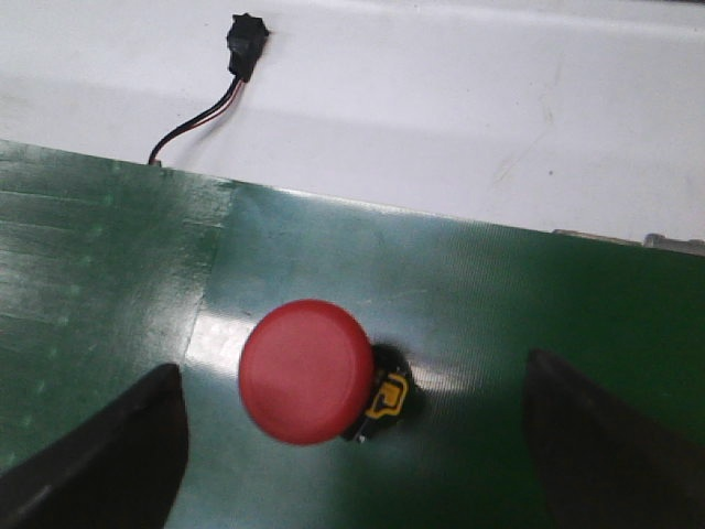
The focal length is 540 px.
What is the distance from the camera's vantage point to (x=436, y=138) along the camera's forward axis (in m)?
0.312

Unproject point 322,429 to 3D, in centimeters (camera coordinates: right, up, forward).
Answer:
(-0.6, -4.3, 13.3)

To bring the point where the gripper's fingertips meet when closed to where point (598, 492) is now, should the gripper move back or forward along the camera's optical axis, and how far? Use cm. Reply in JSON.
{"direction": "back", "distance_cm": 3.0}

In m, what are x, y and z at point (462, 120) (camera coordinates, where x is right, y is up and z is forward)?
(0.065, 0.075, 0.312)

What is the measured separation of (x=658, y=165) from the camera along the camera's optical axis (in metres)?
0.284

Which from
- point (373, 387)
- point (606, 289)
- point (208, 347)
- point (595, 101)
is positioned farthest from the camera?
point (595, 101)

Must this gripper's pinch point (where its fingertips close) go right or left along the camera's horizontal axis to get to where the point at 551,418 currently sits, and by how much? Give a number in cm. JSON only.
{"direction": "right", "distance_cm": 3.5}

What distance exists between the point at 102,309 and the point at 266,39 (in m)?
0.204

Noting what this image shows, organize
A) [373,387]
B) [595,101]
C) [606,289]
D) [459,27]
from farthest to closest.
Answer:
[459,27], [595,101], [606,289], [373,387]

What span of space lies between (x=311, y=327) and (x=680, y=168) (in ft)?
0.781

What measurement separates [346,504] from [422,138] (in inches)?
7.83

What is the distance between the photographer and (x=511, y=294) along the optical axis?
8.38 inches

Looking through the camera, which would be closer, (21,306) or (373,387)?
(373,387)

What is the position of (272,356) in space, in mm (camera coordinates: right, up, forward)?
(-20, -27, 141)

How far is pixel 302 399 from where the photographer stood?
0.135m

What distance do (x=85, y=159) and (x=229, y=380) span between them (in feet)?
0.435

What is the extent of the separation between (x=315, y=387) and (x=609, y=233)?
206 mm

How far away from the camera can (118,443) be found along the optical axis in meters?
0.086

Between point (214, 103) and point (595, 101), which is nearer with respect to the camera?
point (595, 101)

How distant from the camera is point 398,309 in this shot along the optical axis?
0.219 metres

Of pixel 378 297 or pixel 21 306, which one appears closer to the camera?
pixel 378 297

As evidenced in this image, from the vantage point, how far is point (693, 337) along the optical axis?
19.7cm

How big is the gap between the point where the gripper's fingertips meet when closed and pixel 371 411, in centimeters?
5.2

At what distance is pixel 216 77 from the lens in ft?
1.151

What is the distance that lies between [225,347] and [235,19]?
22.1cm

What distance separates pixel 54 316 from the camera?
0.807ft

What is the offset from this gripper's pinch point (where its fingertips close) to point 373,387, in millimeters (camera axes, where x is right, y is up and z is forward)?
(5, -9, 48)
